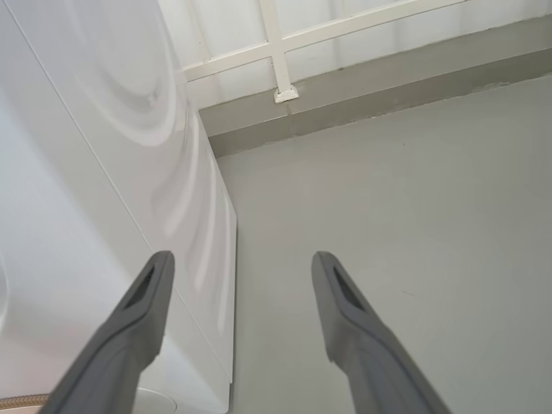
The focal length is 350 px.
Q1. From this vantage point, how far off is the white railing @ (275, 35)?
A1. Approx. 107.3 cm.

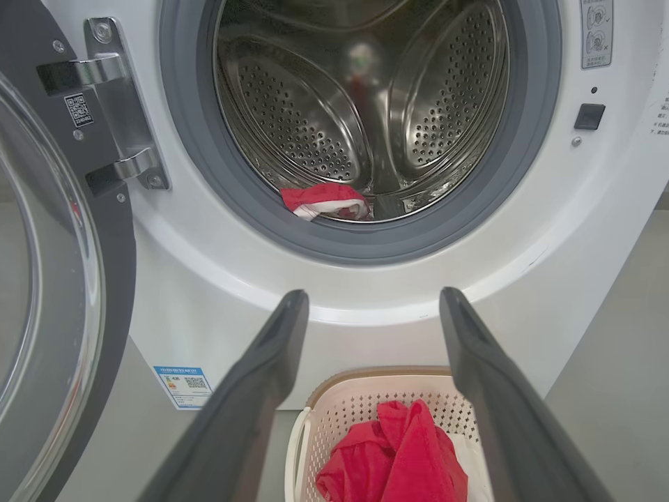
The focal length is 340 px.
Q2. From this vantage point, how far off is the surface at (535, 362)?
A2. Approx. 42.8 cm.

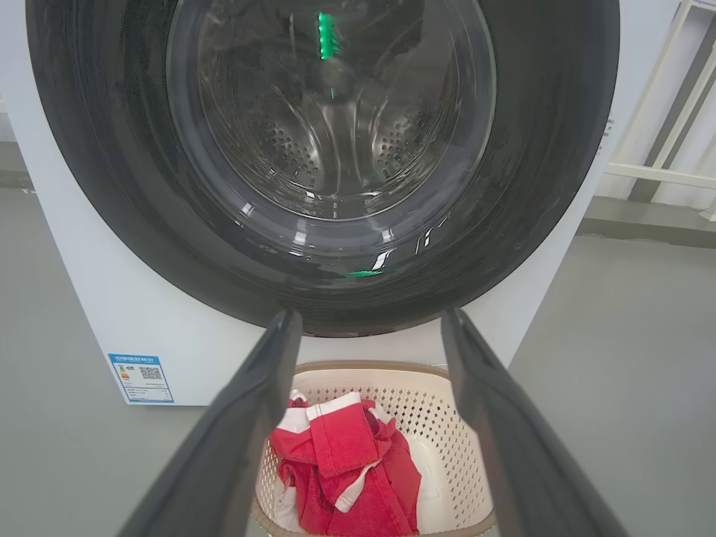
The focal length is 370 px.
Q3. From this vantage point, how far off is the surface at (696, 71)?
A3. Approx. 112.4 cm.

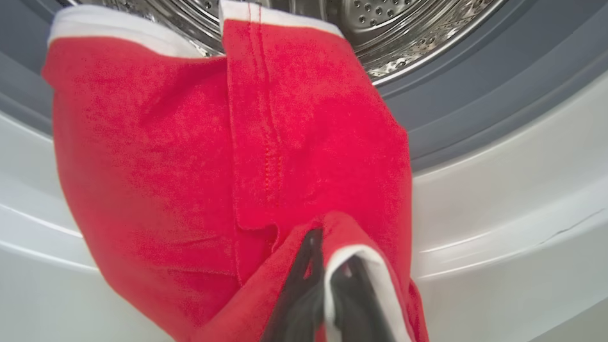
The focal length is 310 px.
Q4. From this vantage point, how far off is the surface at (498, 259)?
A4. Approx. 20.2 cm.

